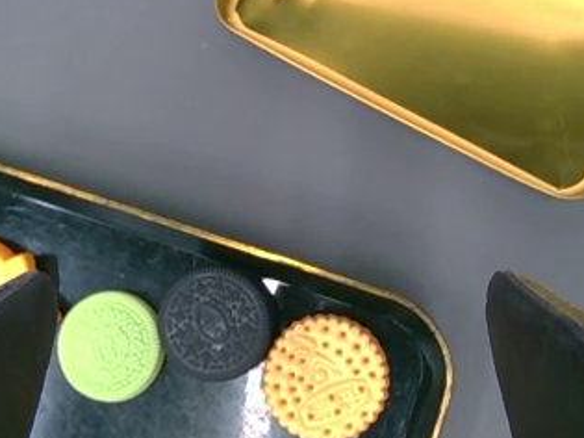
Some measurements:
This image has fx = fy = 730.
(1) Which direction, left or right, should a viewer glance to move from the round orange cookie at (x=327, y=379) over to the green disc at (x=108, y=342) in this picture?
1) right
2) left
Solution: 2) left
(2) Reading this image like a line of Arabic text, which would you reach first, the green disc at (x=108, y=342) or the round orange cookie at (x=327, y=379)?
1) the green disc
2) the round orange cookie
Solution: 2) the round orange cookie
